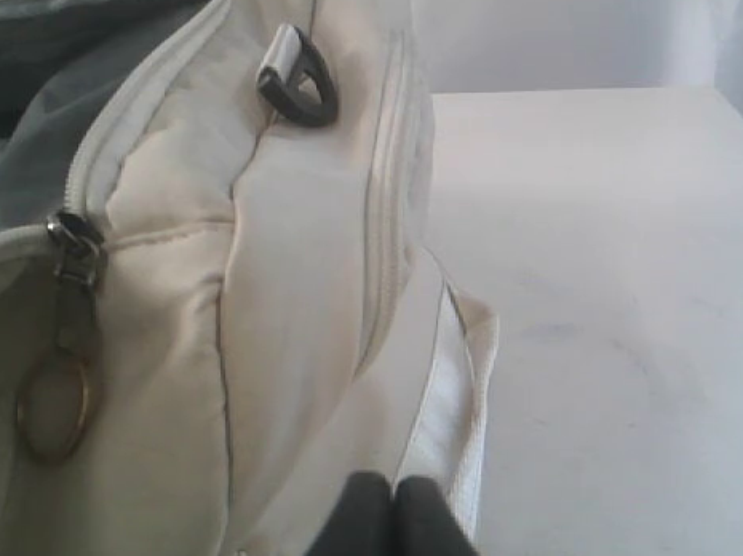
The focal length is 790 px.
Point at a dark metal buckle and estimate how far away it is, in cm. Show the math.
Location: (302, 72)
Endpoints: (269, 47), (330, 123)
Size in the image = √((330 − 269)² + (123 − 47)²) = 97 px
Physical size ≈ 3.1 cm
Depth = focal length × physical size / size in the image = 790 × 3.1 / 97 = 25.2 cm
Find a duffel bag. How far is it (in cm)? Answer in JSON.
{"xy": [283, 294], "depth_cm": 18.6}
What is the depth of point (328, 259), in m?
0.20
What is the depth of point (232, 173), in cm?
20.7
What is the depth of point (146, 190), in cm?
19.3
